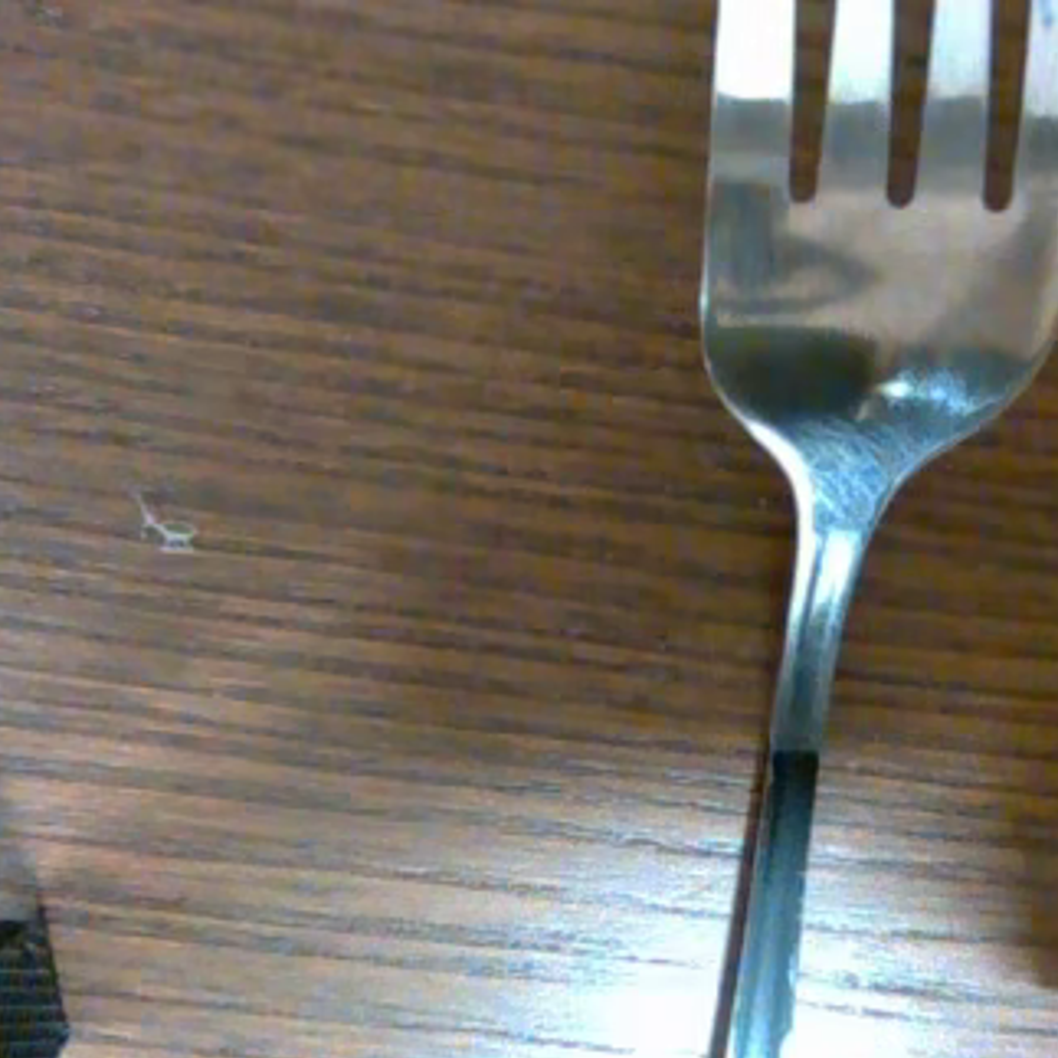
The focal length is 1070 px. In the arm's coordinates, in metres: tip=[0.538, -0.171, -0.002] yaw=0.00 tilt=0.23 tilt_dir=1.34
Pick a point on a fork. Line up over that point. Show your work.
Fork: pixel (876, 306)
Where the gripper would land: (546, 952)
Offset right in the picture ≈ 0.024 m
Offset up in the picture ≈ 0.058 m
Picture right, in the arm's axes = (cos(yaw), sin(yaw)) = (cos(0.00), sin(0.00)) = (1.000, 0.000)
Picture up, in the arm's axes = (-sin(yaw), cos(yaw)) = (0.000, 1.000)
Move = offset right × picture right + offset up × picture up = 0.024 × (1.000, 0.000) + 0.058 × (0.000, 1.000) = (0.024, 0.058) m
Target = tip + move = (0.538, -0.171) + (0.024, 0.058) = (0.562, -0.113) m
Distance to move = √(0.024² + 0.058²) = 0.063 m
Lined up before the move (within 0.02 m)? 0.063 ≥ 0.02, so no
